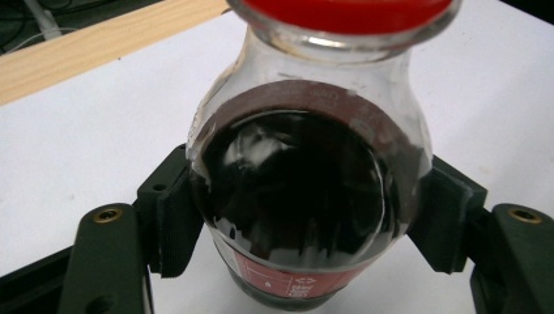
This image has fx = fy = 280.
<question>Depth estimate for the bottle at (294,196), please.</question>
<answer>6.6cm</answer>
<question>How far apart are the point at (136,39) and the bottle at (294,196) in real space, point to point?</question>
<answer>29.6cm</answer>
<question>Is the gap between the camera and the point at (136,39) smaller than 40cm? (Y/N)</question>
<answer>Y</answer>
